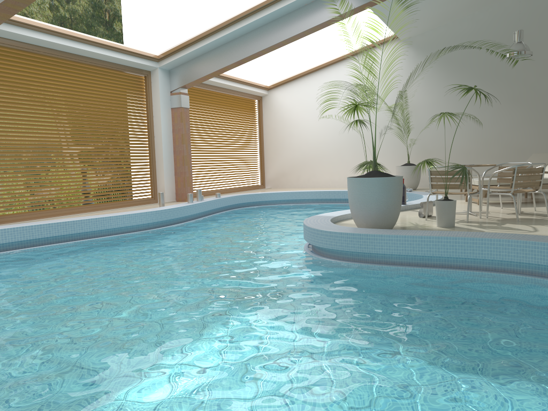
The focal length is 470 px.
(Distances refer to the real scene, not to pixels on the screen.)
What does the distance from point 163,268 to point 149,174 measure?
6.38 metres

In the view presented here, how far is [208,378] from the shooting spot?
2.48m

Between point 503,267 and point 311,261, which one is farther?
point 311,261

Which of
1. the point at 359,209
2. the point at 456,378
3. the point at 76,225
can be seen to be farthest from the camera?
the point at 76,225

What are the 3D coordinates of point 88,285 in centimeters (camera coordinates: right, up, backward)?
(-177, -76, -454)

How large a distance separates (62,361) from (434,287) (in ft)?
9.62

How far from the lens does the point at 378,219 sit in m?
5.48

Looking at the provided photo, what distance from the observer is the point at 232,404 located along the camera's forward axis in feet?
7.23

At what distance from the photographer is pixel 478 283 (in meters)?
4.15

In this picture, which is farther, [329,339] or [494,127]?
[494,127]

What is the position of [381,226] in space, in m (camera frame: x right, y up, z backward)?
(1.25, -0.24, -5.52)

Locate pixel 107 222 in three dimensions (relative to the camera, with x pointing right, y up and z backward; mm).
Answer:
(-2686, -272, -7646)

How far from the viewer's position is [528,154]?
12.2m

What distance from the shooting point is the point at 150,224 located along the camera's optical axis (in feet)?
27.7

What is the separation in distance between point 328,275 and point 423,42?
34.8ft

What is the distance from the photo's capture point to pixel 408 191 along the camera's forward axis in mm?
10901

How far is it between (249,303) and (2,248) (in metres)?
4.54

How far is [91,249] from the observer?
658cm

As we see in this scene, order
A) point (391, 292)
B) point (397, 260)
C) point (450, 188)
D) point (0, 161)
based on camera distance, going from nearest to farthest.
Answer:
point (391, 292) → point (397, 260) → point (450, 188) → point (0, 161)

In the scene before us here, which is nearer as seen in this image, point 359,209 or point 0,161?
point 359,209

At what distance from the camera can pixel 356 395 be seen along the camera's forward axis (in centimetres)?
225

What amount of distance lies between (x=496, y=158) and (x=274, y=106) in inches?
267

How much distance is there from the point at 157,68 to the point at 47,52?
2.69 metres
